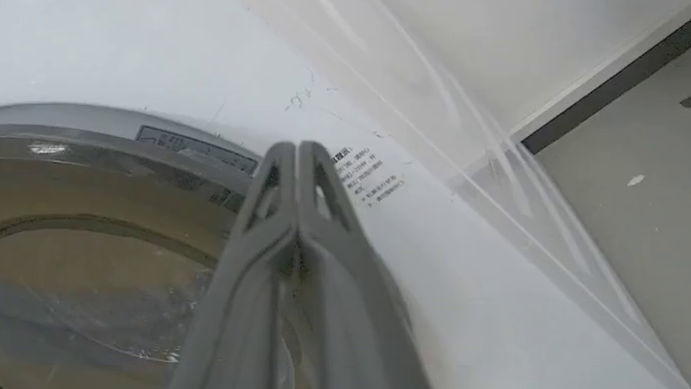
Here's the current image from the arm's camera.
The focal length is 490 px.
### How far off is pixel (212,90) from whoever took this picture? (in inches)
about 10.7 inches

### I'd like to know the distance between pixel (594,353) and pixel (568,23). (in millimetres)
about 543 millimetres

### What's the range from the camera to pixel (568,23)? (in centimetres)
about 77.0 centimetres

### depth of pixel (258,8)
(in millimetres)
about 247 millimetres

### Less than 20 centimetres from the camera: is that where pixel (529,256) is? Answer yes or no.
no

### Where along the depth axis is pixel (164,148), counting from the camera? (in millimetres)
about 267 millimetres

